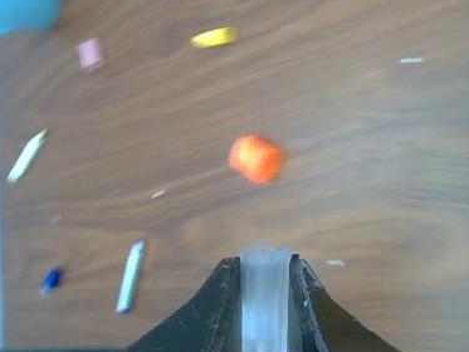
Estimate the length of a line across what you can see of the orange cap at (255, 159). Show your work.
True size ≈ 3.3 cm
Opposite edges: (245, 177), (268, 139)
Apparent size = √((268 − 245)² + (177 − 139)²) = 44 px
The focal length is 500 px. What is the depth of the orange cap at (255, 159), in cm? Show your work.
Distance = focal length × true size / apparent size = 500 × 3.3 / 44 = 37.5 cm
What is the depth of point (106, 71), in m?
0.544
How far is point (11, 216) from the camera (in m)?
0.744
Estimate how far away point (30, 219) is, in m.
0.695
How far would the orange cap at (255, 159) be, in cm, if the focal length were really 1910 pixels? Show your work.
Distance = focal length × true size / apparent size = 1910 × 3.3 / 44 = 143.2 cm
